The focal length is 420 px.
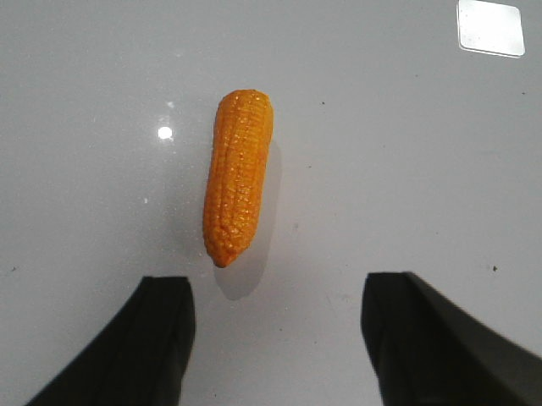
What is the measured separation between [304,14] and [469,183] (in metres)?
0.219

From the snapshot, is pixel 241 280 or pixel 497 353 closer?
pixel 497 353

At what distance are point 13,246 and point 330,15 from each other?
0.338 meters

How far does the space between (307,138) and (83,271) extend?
7.82 inches

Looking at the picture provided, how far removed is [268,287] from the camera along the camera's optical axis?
0.296 meters

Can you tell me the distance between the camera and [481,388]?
69mm

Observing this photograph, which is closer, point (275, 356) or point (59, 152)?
point (275, 356)

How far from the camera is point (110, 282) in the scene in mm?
291

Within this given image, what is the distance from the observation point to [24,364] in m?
0.266

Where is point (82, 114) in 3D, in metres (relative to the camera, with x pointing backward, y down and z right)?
(-0.343, -0.064, -0.152)

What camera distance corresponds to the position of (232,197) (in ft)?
0.921

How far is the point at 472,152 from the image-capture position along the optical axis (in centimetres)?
35.4

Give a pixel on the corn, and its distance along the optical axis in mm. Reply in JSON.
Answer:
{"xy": [237, 187], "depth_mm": 283}

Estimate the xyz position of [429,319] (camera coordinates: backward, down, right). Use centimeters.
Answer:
(-9.0, 2.7, 3.4)

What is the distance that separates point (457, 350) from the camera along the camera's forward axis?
0.255ft

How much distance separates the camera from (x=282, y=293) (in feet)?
0.970

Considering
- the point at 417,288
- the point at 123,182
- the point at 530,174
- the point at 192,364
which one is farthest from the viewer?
the point at 530,174

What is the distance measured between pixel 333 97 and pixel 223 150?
128 mm
